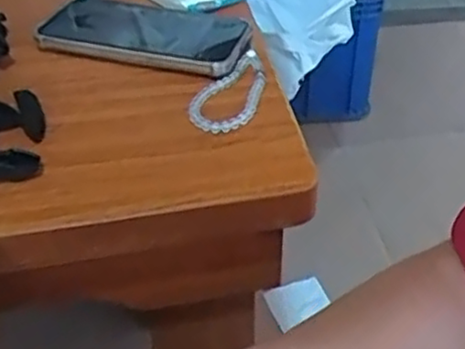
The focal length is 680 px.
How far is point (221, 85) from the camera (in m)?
0.530
